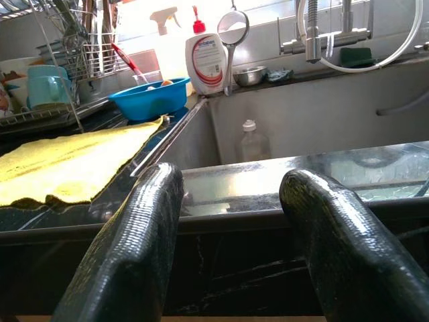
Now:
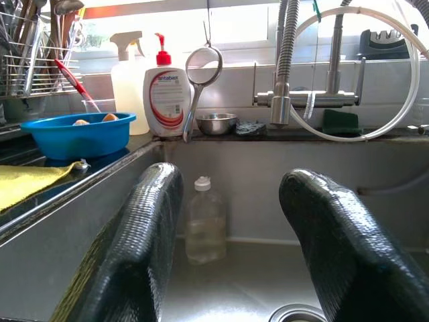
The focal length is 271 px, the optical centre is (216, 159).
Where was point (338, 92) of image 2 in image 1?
[352, 30]
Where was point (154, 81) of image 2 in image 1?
[195, 47]
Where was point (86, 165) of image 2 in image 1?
[169, 117]
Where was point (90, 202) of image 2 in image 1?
[184, 139]
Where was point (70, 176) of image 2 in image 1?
[162, 126]
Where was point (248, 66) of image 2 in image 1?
[271, 21]
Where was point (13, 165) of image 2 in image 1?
[108, 129]
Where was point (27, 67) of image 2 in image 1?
[97, 52]
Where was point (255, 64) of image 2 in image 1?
[278, 18]
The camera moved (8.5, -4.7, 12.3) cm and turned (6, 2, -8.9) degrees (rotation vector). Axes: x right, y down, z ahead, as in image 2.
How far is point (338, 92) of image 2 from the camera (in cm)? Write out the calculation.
Same point in image 1: (352, 30)
Lens distortion: small
Corrected for the turn = (352, 30) rotated by (-6, -2, 8.9) degrees = (351, 85)
Shift in x = 351 - 338 = 13 px
Pixels from centre = 351 - 216 = 135 px
Depth = (focal length * move right - pixels from centre * move ahead) / shift = (271 * 8.5 - 135 * 12.3) / 13 = (2303.5 - 1660.5) / 13 = 643 / 13 = 49.5 cm
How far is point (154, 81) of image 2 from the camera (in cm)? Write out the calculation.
Same point in image 1: (195, 47)
Lens distortion: small
Corrected for the turn = (195, 47) rotated by (-6, -2, 8.9) degrees = (201, 76)
Shift in x = 201 - 154 = 47 px
Pixels from centre = 201 - 216 = -15 px
Depth = (focal length * move right - pixels from centre * move ahead) / shift = (271 * 8.5 - (-15) * 12.3) / 47 = (2303.5 - (-184.5)) / 47 = 2488 / 47 = 52.9 cm
